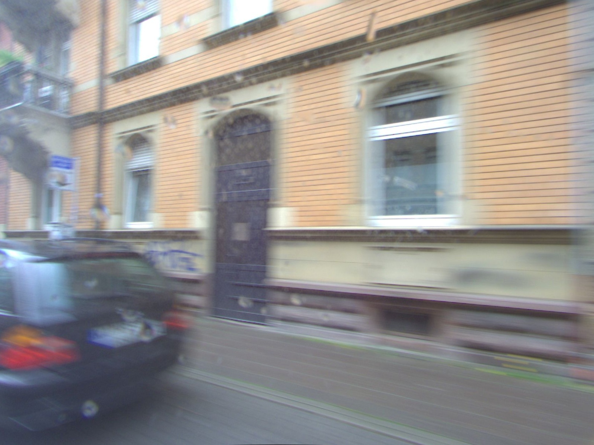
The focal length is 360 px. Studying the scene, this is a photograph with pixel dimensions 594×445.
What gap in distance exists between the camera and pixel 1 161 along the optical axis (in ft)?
34.6

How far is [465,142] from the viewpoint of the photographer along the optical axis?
4663 mm

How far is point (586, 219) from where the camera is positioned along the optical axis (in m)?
4.06

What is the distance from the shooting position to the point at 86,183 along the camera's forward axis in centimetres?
832

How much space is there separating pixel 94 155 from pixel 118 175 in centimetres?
86

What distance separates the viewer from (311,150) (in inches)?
223

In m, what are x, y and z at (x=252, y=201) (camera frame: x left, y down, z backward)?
(0.80, -0.35, -6.43)

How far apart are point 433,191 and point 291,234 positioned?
6.92 ft

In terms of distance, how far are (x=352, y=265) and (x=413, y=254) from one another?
2.76 ft

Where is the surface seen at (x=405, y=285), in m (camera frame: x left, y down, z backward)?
(-1.42, 0.80, -4.88)

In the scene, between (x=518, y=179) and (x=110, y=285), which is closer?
(x=110, y=285)

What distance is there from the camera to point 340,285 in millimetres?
5280

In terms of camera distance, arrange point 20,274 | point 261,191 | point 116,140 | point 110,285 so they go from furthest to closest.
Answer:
point 116,140 → point 261,191 → point 110,285 → point 20,274

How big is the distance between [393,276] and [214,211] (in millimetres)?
3531

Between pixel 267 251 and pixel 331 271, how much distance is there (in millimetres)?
1297

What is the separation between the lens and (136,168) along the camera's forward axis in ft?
26.3

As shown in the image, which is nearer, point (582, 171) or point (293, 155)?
point (582, 171)

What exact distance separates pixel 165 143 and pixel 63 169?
267 centimetres

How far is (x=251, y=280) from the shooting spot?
6.27 meters

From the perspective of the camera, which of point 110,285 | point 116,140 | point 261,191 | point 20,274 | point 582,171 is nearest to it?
point 20,274

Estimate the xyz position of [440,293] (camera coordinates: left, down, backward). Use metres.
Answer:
(-1.78, 0.86, -4.65)

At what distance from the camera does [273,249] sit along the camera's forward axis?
586cm

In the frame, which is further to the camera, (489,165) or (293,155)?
(293,155)
